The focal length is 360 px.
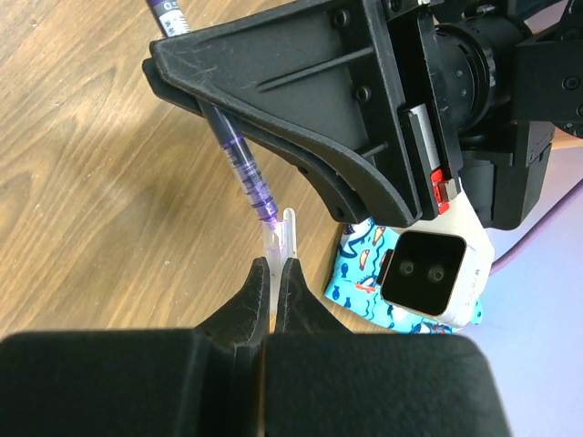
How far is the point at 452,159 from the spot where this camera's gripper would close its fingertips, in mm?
87

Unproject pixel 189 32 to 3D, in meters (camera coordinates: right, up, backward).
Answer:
(-0.035, 0.063, -0.119)

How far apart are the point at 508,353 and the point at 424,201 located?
457mm

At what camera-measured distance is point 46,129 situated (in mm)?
225

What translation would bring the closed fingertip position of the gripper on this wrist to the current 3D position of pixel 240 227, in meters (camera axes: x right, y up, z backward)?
(-0.041, 0.014, -0.166)

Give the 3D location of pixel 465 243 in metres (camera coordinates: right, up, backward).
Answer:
(0.081, -0.011, -0.168)

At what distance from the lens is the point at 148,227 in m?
0.266

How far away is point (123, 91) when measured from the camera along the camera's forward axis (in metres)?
0.252

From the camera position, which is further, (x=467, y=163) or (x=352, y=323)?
(x=352, y=323)

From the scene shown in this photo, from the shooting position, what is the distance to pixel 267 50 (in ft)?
0.432

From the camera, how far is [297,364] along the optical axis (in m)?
0.032

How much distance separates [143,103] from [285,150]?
0.158 meters

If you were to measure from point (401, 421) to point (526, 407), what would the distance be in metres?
0.551

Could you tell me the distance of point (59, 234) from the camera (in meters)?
0.231

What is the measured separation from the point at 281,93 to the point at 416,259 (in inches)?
4.30

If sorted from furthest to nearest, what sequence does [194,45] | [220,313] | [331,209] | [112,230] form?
[112,230], [331,209], [194,45], [220,313]

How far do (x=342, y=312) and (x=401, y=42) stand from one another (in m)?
0.310

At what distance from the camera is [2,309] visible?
0.702 feet

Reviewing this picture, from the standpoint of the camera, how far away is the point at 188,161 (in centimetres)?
28.4

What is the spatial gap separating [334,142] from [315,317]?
3.00 inches

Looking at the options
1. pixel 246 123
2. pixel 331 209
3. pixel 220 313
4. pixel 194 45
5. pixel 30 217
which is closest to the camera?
pixel 220 313

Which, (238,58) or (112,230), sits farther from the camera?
(112,230)

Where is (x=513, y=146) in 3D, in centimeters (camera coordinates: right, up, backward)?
(12.4, 4.2, -20.0)

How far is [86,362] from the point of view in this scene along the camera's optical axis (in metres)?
0.033

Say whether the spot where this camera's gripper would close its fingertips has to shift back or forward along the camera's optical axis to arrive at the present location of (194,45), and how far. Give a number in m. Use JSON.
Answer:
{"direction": "back", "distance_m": 0.029}

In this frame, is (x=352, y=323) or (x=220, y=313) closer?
(x=220, y=313)

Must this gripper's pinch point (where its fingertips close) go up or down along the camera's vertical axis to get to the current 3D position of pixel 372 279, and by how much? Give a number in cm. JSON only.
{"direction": "down", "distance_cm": 4.3}
